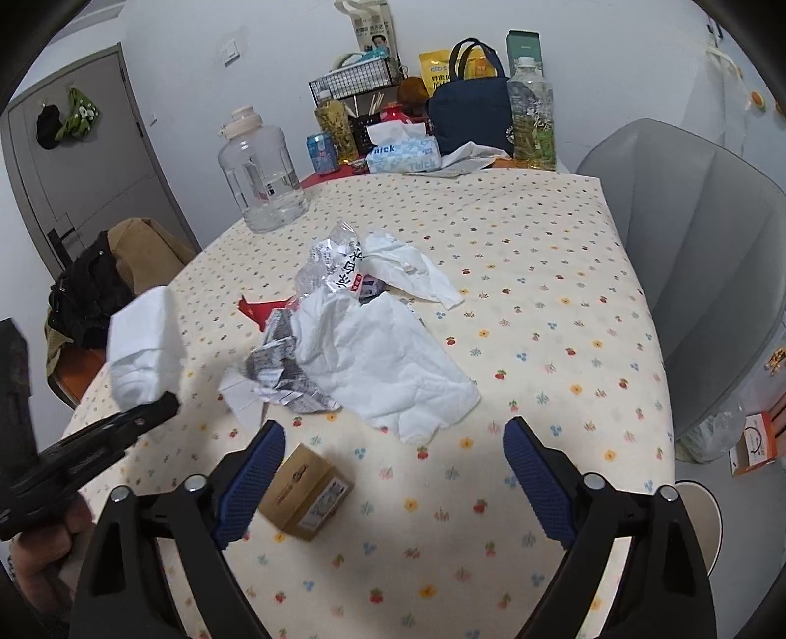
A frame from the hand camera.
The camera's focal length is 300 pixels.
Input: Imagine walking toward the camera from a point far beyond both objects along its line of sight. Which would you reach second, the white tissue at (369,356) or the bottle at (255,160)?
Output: the white tissue
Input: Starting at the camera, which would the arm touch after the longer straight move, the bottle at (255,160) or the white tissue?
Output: the bottle
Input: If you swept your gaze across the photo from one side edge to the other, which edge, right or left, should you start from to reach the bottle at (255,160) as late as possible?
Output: right
